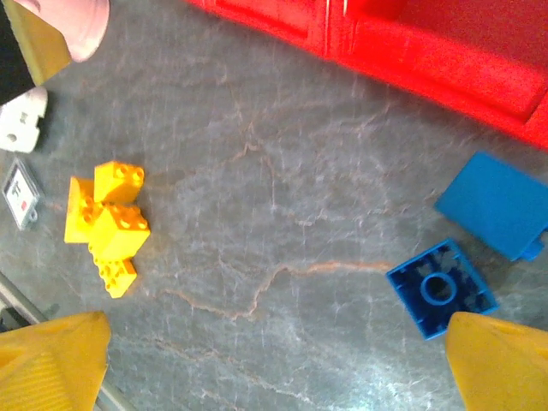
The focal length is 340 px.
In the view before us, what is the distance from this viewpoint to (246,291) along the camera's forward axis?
241 mm

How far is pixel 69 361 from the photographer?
7.7cm

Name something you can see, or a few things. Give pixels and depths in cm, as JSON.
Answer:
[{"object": "blue lego", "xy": [441, 295], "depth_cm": 14.6}]

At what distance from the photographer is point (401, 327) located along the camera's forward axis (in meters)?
0.18

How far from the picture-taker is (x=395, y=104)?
200 mm

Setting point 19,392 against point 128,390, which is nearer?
point 19,392

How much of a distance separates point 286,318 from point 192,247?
10.0 cm

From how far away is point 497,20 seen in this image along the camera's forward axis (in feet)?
0.57

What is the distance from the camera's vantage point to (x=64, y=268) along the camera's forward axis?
0.37 meters

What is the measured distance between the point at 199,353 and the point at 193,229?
0.315 feet

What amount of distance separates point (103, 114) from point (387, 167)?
0.32 meters

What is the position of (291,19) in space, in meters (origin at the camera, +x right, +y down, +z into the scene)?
(0.009, -0.111, 0.201)

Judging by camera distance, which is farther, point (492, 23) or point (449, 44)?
point (492, 23)

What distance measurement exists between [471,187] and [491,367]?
3.60 inches

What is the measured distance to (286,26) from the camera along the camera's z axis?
0.21 meters

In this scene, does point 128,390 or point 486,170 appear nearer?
point 486,170

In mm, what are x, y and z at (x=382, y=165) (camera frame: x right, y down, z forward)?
(63, -22, 200)

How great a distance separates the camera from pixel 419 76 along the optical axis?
6.34 inches
